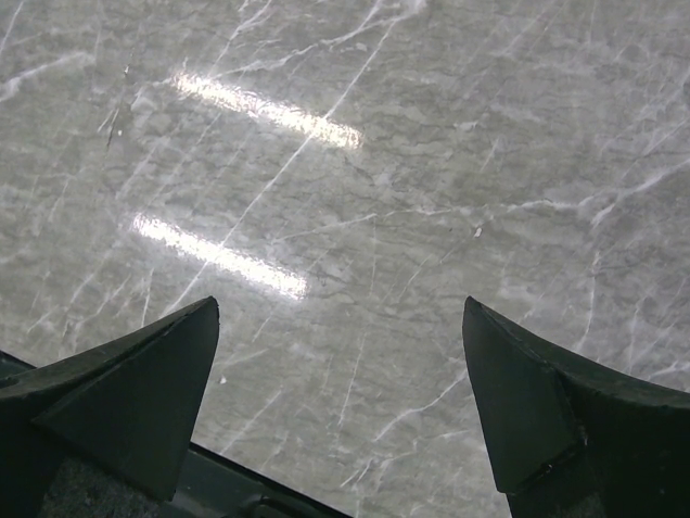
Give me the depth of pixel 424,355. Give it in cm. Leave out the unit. 35.7
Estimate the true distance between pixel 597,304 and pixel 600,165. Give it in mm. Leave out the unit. 106
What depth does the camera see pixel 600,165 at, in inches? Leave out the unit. 12.4
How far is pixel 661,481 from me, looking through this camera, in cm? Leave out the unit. 5.6
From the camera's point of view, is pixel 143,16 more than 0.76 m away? no
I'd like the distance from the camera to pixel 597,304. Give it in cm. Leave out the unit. 32.6
